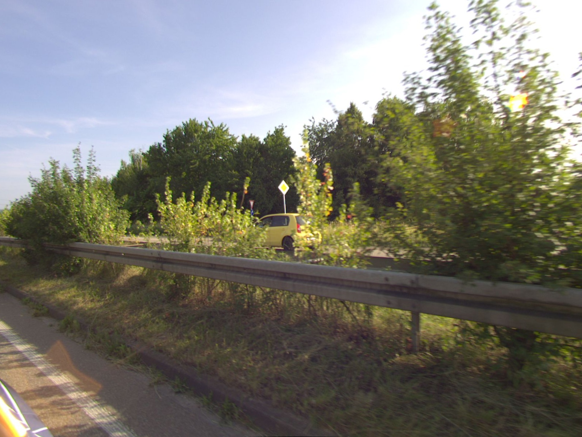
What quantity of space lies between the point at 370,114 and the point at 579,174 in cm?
141

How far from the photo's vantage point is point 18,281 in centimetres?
866

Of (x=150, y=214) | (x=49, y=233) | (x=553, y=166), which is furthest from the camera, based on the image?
(x=49, y=233)

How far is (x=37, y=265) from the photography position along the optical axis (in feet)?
34.1

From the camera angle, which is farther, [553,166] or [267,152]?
[267,152]

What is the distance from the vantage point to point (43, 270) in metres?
9.84

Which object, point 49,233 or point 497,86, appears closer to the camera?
point 497,86

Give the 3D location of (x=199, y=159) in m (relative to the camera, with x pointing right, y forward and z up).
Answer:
(-10.44, 41.62, 6.55)

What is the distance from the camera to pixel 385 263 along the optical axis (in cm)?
380

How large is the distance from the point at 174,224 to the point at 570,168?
200 inches

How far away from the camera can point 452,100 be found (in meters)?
2.83

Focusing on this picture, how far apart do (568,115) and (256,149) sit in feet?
122

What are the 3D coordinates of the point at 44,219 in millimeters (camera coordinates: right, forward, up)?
(-5355, 8018, -13)

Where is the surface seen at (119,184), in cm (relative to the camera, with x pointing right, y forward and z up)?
(-2448, 5237, 472)

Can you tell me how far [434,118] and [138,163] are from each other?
186ft

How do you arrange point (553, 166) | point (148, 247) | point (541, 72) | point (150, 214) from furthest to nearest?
point (148, 247)
point (150, 214)
point (553, 166)
point (541, 72)

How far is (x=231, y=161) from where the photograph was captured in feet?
123

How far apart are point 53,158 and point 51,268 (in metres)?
2.65

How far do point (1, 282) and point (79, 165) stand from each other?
327 cm

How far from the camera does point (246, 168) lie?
3690 cm

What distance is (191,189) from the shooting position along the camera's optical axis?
43149 millimetres

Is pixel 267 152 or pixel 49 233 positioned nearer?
pixel 49 233

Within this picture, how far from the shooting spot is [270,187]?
40132 mm
